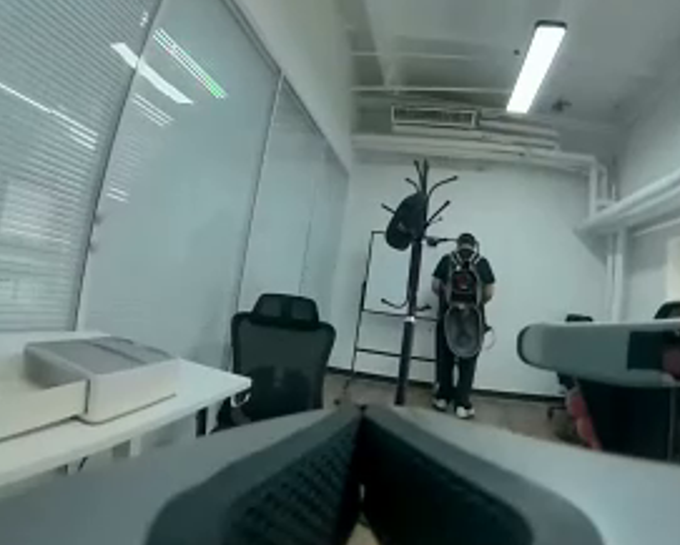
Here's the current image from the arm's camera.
If you stretched a string from the point at (478, 320) straight to the box at (33, 393), how long would it be? Roughly is fine.
Answer: 10 ft.
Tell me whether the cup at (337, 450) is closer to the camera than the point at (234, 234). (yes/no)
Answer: Not visible.
